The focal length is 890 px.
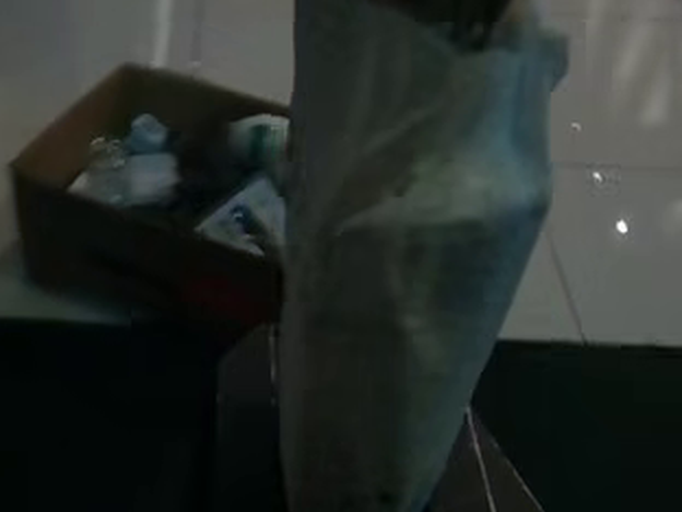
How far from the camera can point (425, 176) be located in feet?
0.287

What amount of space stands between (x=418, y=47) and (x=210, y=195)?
87.5 centimetres

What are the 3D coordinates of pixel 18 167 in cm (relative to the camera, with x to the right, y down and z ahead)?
(-34.7, -9.4, 94.0)

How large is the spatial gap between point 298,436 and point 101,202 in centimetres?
86.6

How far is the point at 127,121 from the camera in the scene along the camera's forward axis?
1.118 metres

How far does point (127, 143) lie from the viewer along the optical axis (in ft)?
3.662

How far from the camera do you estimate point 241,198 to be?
0.911m

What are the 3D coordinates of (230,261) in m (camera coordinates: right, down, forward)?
(-0.109, 0.006, 0.863)

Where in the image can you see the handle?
(414, 289)

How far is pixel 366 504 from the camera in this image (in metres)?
0.066

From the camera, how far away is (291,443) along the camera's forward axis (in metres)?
0.067

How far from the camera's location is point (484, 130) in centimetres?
8.7

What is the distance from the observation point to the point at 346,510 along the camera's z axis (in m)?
0.067
